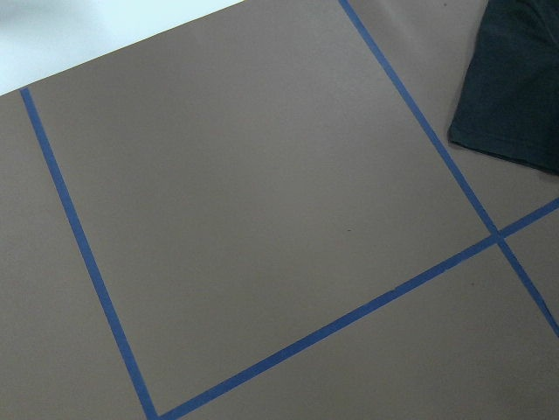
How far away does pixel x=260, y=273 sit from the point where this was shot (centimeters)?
approx. 42.5 cm
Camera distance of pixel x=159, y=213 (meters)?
approx. 0.437 m
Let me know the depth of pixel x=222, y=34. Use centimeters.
approx. 50.1 cm
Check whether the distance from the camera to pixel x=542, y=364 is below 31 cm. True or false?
false
